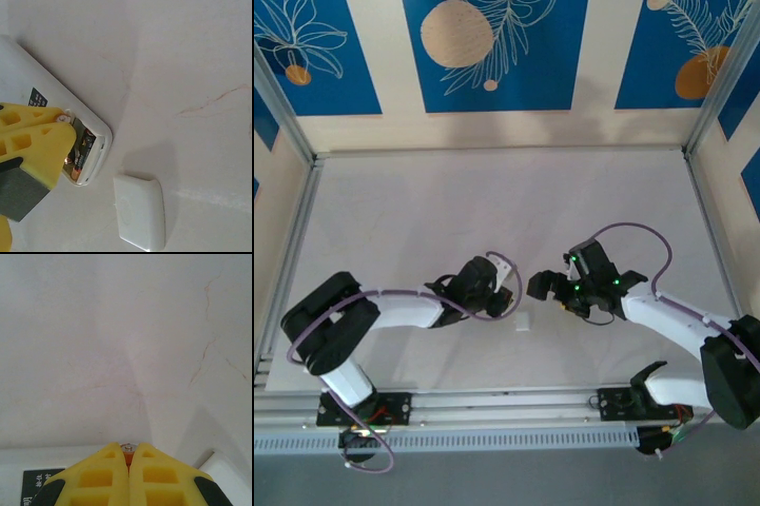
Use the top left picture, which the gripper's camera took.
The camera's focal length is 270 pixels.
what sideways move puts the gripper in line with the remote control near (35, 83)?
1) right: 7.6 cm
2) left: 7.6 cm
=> 2
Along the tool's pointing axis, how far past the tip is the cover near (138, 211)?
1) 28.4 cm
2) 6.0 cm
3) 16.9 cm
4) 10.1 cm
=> 2
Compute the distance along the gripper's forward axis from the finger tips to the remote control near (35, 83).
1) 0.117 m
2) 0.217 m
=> 1
